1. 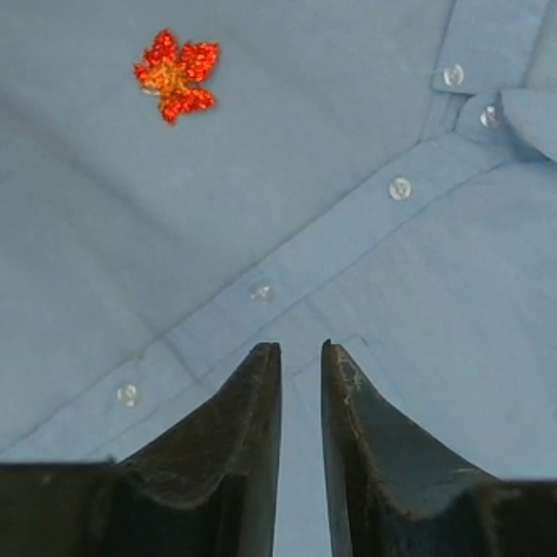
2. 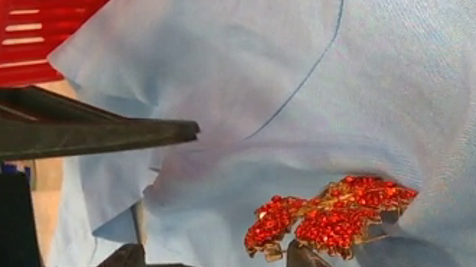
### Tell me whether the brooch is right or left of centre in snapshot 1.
left

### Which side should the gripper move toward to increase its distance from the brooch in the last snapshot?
left

